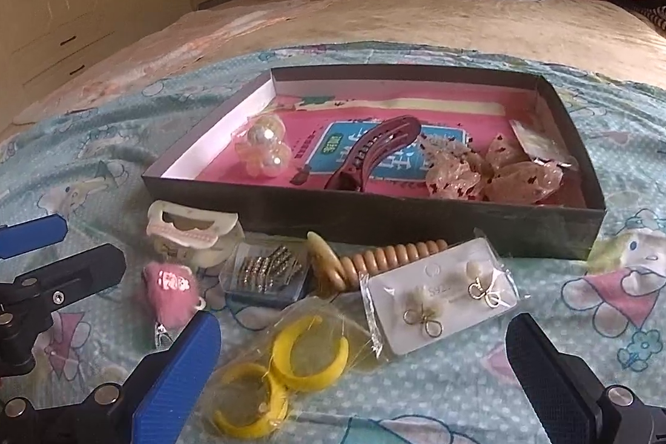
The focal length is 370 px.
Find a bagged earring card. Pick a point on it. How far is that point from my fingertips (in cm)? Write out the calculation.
Where the fingertips would meet: at (366, 318), depth ~ 12.9 cm
Bagged earring card: at (418, 303), depth ~ 16.3 cm
Forward = object depth - fingertip depth = 16.3 - 12.9 = 3.4 cm
Right of the fingertips ~ 2.4 cm
Down from the fingertips ~ 0.3 cm
Total distance = sqrt(forward**2 + right**2 + down**2) = sqrt(3.4**2 + 2.4**2 + 0.3**2) = 4.2 cm
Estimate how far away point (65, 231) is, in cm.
18.8
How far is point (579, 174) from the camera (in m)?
0.208
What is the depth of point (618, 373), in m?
0.136
